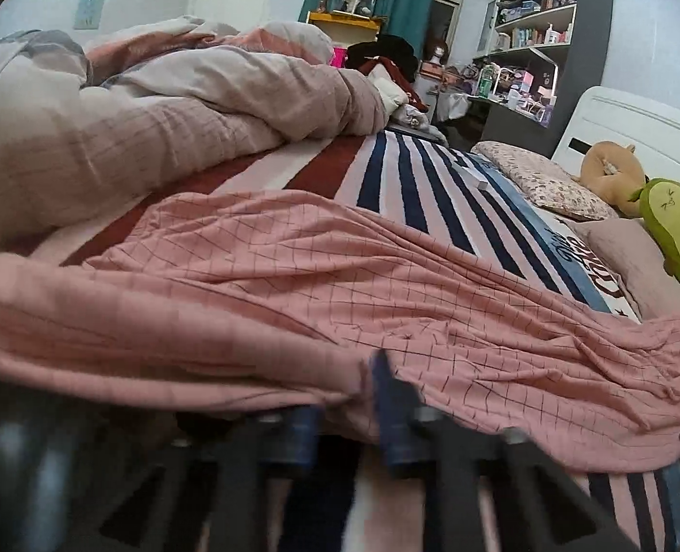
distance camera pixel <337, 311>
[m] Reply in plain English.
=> The z-distance from the camera to pixel <337, 311> is 0.212 meters.
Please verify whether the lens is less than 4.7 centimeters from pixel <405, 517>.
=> No
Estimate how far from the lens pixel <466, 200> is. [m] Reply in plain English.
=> The camera is separated from pixel <466, 200> by 0.556 meters.
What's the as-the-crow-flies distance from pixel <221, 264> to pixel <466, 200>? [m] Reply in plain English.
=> Pixel <221, 264> and pixel <466, 200> are 0.513 meters apart.
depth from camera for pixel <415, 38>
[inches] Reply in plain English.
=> Seen from the camera, pixel <415, 38> lies at a depth of 75.8 inches.
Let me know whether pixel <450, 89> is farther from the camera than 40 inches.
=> Yes
